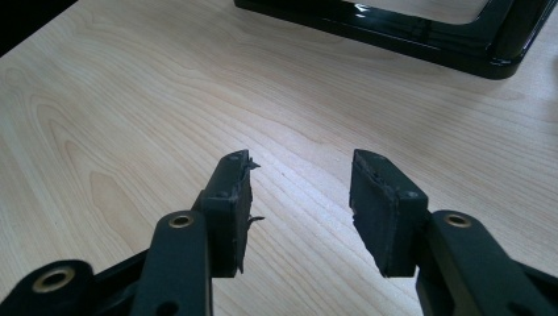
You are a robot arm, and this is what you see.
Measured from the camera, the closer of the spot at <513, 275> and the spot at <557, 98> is the spot at <513, 275>.
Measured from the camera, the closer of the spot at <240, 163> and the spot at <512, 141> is the spot at <240, 163>.
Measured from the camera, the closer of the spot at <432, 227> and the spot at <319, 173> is the spot at <432, 227>.
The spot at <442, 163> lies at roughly 17.0 centimetres from the camera.
